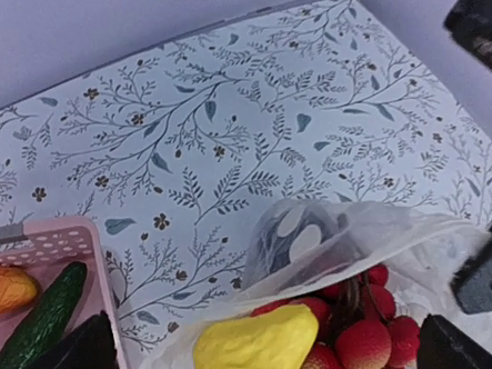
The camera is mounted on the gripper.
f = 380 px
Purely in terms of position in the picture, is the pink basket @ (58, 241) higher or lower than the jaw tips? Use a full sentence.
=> The pink basket @ (58, 241) is higher in the picture.
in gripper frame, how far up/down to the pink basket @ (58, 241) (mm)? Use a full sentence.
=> The TCP, moving up or down in the tool frame to center on the pink basket @ (58, 241), needs to go 109 mm down.
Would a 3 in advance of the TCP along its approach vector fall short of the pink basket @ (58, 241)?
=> yes
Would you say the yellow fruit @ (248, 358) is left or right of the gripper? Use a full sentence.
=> The lateral correction needed for the yellow fruit @ (248, 358) is to the left.
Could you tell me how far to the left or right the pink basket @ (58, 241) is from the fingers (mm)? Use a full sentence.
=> The left/right displacement of the pink basket @ (58, 241) relative to the tool tip is 180 mm left.
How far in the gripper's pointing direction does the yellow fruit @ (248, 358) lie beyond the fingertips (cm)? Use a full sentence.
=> Along where the gripper points, the separation between its tips and the yellow fruit @ (248, 358) is 6.1 cm.
